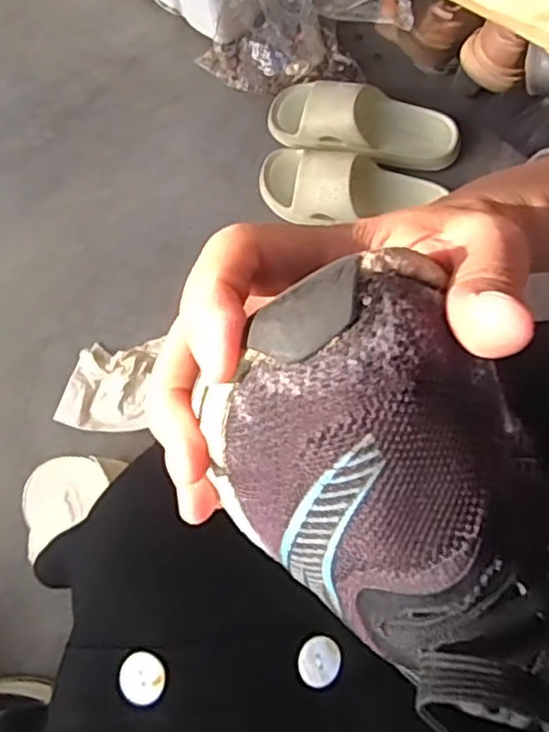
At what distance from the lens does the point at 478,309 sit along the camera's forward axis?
155 millimetres

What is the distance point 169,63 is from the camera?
2.821 ft

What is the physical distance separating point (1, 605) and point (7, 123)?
1.885 feet

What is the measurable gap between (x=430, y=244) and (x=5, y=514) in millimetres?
704

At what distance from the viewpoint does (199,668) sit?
347mm

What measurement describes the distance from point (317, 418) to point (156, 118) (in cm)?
78.5

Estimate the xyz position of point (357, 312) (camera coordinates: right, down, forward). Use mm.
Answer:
(20, -14, 157)

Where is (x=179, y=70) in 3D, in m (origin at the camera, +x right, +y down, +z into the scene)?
(-0.136, -0.418, 0.857)

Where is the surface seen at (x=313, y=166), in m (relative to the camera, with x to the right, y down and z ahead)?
(0.048, -0.248, 0.771)

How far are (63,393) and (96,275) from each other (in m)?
0.141

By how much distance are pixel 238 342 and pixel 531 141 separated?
75.1 centimetres

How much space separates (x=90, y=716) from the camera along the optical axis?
34.7cm

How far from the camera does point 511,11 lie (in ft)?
1.843

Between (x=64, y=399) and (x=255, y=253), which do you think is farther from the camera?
(x=64, y=399)

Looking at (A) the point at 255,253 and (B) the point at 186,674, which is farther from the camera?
(B) the point at 186,674

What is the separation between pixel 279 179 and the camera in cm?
83.5

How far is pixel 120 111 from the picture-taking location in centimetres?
85.5

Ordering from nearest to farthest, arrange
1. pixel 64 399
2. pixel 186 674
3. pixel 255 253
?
pixel 255 253 < pixel 186 674 < pixel 64 399

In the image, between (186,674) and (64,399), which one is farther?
(64,399)

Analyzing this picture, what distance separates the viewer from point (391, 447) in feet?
0.550

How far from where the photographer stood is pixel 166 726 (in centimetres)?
34.3

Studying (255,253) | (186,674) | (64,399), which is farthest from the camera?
(64,399)

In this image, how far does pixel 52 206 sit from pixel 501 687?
781 mm
